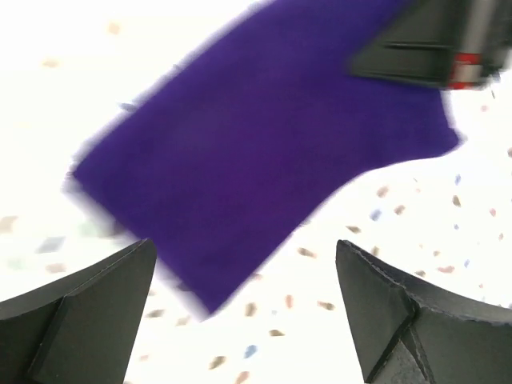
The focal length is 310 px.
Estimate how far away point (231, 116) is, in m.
0.25
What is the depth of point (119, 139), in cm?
23.6
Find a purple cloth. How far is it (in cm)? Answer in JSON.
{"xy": [225, 160], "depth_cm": 25.8}
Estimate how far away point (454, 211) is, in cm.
36.8
